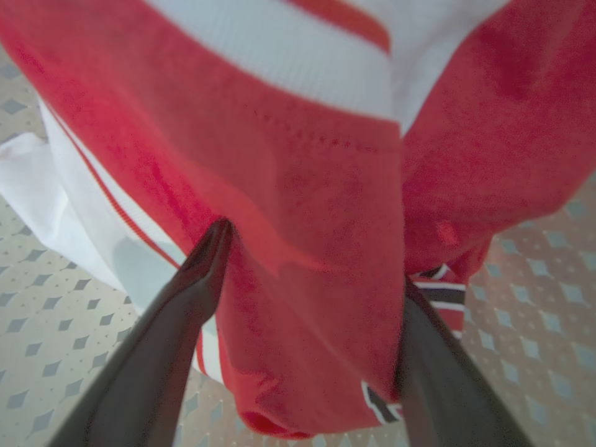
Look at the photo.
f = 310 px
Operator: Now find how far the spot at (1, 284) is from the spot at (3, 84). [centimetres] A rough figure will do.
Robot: About 7 cm.
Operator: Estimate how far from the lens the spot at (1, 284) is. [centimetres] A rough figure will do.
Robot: About 10 cm.
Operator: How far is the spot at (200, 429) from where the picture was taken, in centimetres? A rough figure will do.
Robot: About 14 cm.
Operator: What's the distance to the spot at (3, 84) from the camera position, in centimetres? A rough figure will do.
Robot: About 9 cm.
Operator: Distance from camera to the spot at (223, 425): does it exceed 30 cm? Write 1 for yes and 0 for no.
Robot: 0
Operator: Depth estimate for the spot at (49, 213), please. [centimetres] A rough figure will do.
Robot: About 11 cm.
